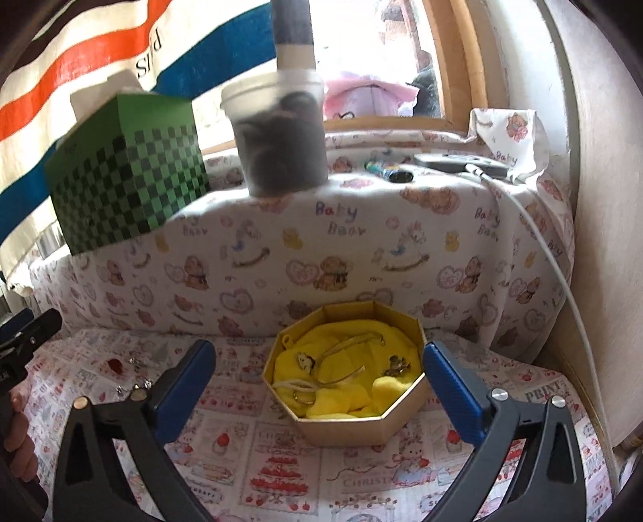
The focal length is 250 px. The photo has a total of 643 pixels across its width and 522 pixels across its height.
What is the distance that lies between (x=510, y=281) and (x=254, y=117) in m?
0.281

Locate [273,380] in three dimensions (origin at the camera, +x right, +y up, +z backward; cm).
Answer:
(-3.5, -8.2, -16.9)

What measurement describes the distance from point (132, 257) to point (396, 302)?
281mm

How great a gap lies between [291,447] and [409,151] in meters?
0.309

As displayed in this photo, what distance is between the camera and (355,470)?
12.0 cm

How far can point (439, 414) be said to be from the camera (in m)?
0.148

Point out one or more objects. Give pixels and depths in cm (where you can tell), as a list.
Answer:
- thin bangle-like band [341, 347]
- ring [302, 396]
- octagonal box [346, 402]: 14.2 cm

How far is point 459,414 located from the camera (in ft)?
0.212

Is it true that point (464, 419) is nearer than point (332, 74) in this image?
Yes

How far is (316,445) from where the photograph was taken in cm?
14.0

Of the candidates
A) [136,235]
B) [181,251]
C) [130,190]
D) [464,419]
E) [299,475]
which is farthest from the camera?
[181,251]

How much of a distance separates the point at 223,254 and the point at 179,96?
0.643 feet

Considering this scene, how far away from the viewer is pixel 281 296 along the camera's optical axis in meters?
0.223

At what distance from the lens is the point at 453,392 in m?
0.072

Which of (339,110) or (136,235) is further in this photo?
(339,110)

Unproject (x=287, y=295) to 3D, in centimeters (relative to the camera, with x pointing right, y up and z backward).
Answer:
(-3.0, -2.3, -22.2)

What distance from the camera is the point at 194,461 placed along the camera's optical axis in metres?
0.126

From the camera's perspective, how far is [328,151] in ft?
0.830
